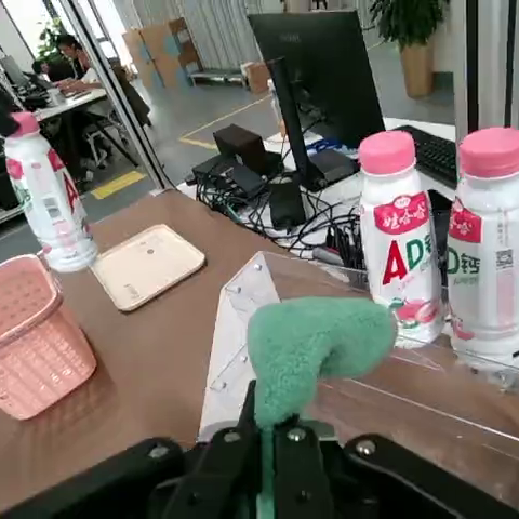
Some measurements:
estimated depth of the pink cap seen at (387, 151):
293 millimeters.
grip width for the pink cap seen at (387, 151):
39 millimeters.
